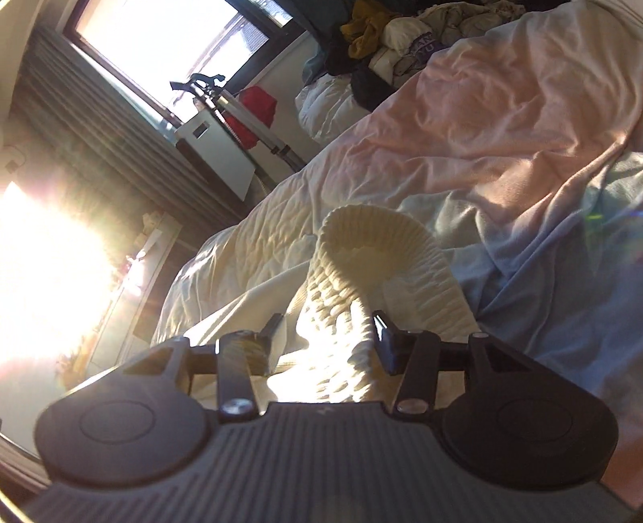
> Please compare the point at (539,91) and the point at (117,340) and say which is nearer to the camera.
The point at (539,91).
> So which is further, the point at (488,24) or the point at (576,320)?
The point at (488,24).
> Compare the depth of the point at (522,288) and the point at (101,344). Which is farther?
The point at (101,344).
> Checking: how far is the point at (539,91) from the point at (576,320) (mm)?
263 mm.
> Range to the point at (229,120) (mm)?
1221 mm.
